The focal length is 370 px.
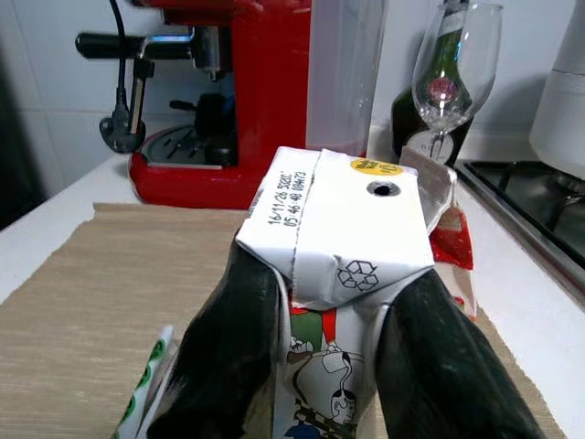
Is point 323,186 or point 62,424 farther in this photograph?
point 62,424

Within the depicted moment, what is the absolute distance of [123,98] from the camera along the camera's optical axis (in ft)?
1.33

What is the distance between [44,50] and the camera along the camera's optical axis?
20.75 inches

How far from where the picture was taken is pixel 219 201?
1.225 ft

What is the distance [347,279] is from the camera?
0.07 m

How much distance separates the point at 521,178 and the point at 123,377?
0.47m

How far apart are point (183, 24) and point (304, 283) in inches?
13.38

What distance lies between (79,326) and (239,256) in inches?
8.11

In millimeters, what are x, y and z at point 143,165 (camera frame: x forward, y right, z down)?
(384, -155, -53)

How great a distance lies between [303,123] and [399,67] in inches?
9.57

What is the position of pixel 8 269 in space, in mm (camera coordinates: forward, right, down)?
(274, -213, 40)

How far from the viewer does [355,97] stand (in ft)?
1.14

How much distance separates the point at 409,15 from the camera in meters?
0.48

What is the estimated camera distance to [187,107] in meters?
0.50

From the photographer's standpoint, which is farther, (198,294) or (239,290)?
(198,294)

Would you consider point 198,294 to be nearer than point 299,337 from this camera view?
No

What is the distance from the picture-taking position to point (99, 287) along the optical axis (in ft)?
0.85

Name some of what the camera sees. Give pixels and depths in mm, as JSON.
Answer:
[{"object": "small white drink carton", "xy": [338, 232], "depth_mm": 71}]
